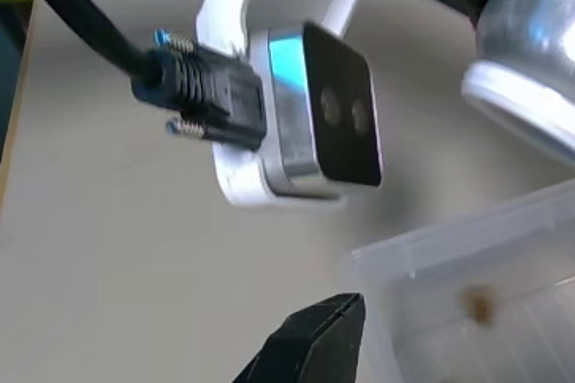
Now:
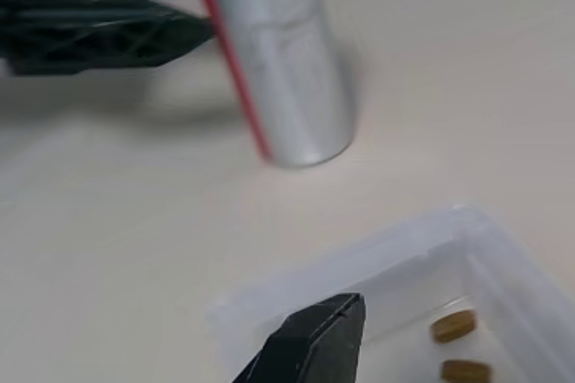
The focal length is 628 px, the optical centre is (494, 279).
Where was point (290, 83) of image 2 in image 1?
moved
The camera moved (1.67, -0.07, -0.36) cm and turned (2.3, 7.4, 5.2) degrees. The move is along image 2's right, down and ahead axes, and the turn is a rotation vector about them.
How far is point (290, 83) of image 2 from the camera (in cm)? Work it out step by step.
Match in image 1: it moved, so can't triangulate
Depth ≈ 30.6 cm
